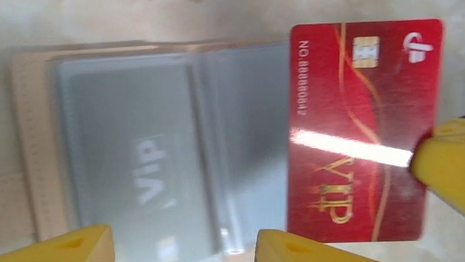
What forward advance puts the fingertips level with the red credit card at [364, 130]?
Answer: Roughly 46 millimeters ahead of the tips.
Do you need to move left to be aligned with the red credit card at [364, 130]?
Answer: No.
